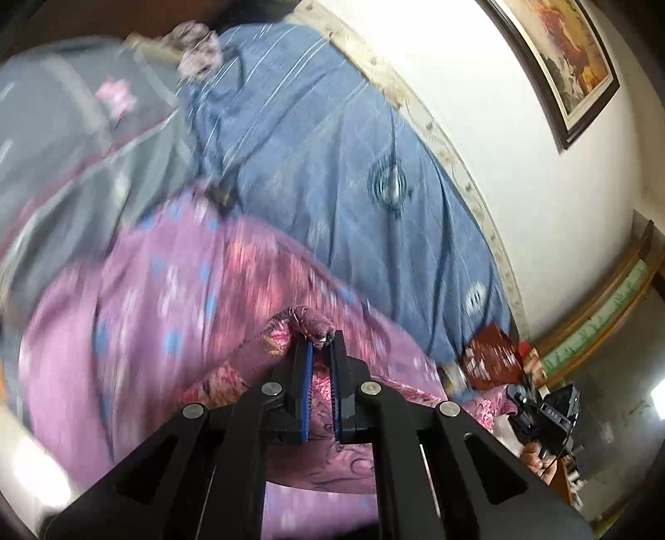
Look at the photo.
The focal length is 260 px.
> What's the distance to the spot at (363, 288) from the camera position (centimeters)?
60.8 centimeters.
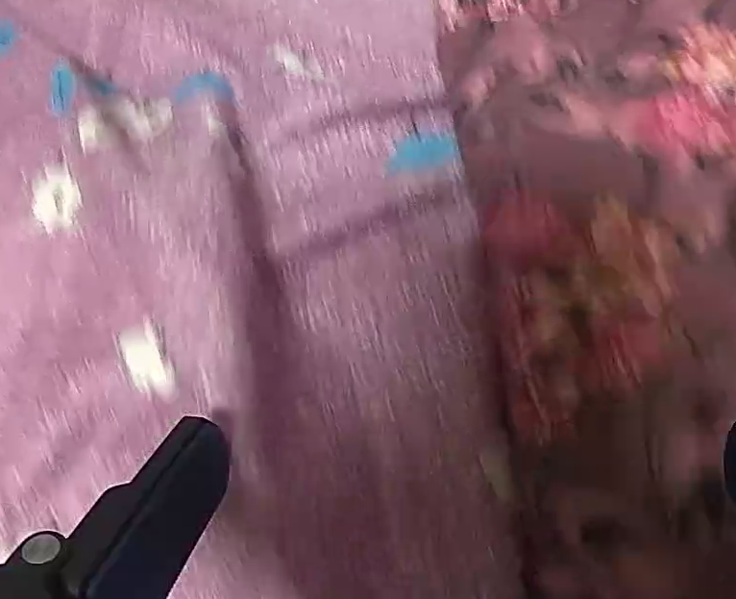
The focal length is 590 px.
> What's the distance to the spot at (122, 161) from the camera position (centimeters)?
19.2 centimeters.
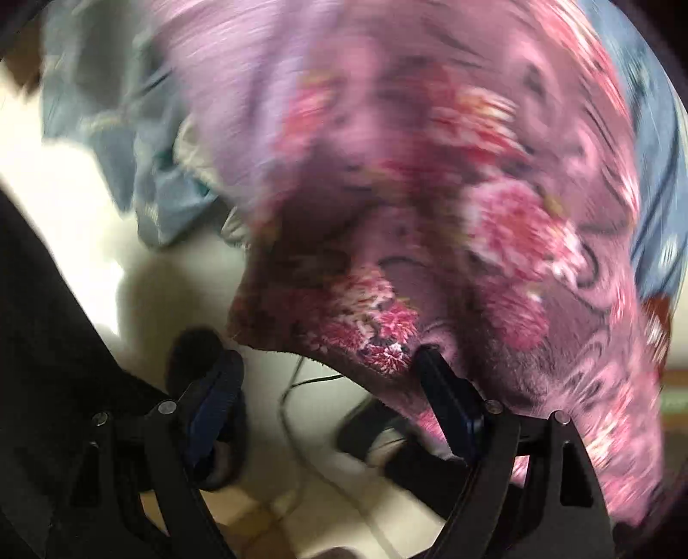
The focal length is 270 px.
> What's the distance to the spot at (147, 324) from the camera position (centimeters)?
25.9 centimeters.
